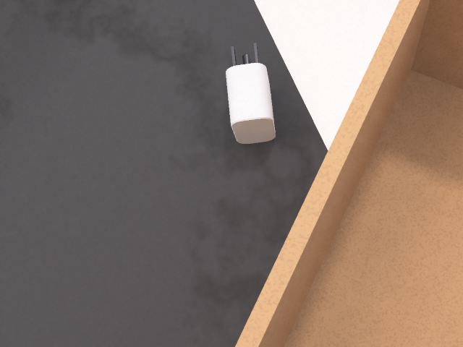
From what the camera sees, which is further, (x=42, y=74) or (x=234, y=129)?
(x=42, y=74)

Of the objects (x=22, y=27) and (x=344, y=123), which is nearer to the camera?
(x=344, y=123)

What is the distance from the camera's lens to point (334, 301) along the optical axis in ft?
1.19

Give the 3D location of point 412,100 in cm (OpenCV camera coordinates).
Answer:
(10.2, -4.1, 38.8)

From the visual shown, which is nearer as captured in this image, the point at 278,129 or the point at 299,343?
the point at 299,343

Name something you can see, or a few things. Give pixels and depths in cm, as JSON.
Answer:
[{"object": "charger", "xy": [249, 100], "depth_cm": 36.3}]

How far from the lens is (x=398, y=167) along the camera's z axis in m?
0.38

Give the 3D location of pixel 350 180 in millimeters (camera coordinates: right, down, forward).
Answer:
(55, 3, 321)

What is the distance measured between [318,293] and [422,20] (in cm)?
14.8

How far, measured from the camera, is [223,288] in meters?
0.38

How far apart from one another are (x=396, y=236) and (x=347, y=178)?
82 millimetres

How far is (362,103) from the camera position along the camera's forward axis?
0.27 meters

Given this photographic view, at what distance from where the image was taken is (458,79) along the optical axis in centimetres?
37.7

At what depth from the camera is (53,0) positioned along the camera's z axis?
17.37 inches

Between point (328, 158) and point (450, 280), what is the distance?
0.447 feet

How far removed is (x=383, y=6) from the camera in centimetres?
41.1

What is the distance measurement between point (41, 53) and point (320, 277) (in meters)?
0.22

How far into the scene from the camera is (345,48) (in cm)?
40.7
